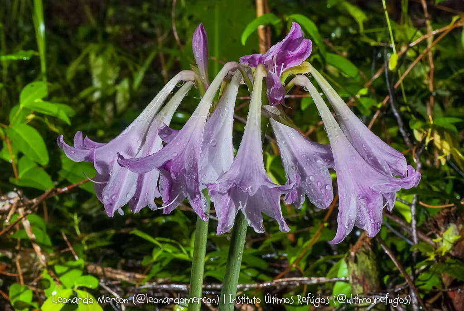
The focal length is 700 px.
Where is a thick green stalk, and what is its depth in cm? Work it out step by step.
Location: (198, 259)
Endpoints: (193, 310), (206, 191)
Size in the image = √((206 - 193)² + (310 - 191)²) = 120 px
Actual size ≈ 7.9 cm
Depth = focal length · actual size / size in the image = 700 · 7.9 / 120 = 46.1 cm
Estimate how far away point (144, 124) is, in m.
0.486
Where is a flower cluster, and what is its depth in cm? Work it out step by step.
Location: (244, 170)
Endpoints: (58, 142), (420, 176)
Size in the image = √((420 - 58)² + (176 - 142)²) = 364 px
Actual size ≈ 23.2 cm
Depth = focal length · actual size / size in the image = 700 · 23.2 / 364 = 44.6 cm
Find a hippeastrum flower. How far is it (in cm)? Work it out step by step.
Location: (248, 177)
Endpoints: (248, 223), (258, 66)
Size in the image = √((258 - 248)² + (223 - 66)²) = 157 px
Actual size ≈ 9.7 cm
Depth = focal length · actual size / size in the image = 700 · 9.7 / 157 = 43.2 cm
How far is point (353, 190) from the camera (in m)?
0.442
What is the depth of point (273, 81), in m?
0.439
